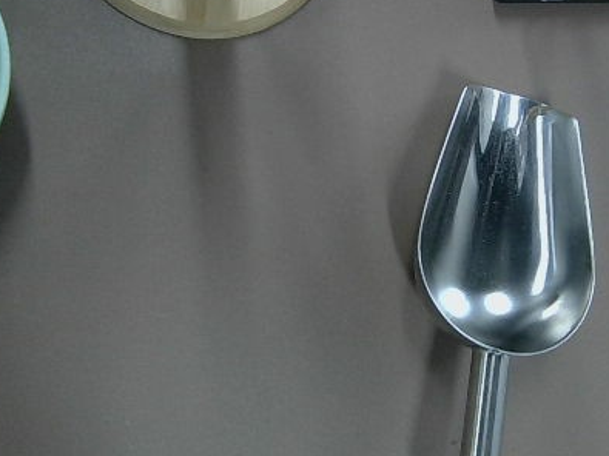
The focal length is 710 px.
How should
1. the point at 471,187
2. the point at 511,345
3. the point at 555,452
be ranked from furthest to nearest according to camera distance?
the point at 555,452
the point at 471,187
the point at 511,345

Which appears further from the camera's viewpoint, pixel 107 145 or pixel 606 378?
pixel 606 378

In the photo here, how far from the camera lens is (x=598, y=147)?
40.7cm

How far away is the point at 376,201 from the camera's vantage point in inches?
15.05

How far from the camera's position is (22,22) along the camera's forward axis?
0.353m

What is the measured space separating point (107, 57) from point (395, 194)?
0.165 metres

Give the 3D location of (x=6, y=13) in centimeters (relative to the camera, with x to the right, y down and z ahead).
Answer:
(-14.6, -10.6, 35.2)

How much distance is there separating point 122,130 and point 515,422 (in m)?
0.260

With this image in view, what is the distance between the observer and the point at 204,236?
0.366 metres

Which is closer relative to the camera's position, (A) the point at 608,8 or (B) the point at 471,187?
(B) the point at 471,187

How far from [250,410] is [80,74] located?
0.188 m

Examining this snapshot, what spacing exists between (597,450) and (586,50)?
0.756ft

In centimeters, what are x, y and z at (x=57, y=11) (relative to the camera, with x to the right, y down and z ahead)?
(-12.3, -10.8, 35.6)

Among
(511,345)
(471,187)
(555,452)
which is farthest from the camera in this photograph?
(555,452)

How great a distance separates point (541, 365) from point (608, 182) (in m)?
0.113

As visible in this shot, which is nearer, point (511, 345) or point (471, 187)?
point (511, 345)

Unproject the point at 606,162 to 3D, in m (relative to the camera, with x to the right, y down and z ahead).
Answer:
(0.178, -0.038, 0.408)

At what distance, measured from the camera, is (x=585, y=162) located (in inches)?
15.96

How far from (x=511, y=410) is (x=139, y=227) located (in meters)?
0.221

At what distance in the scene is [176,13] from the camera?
1.173 ft

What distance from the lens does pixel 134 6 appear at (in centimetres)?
35.5

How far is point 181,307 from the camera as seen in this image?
0.363 m

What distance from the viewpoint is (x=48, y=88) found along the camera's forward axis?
0.354 metres
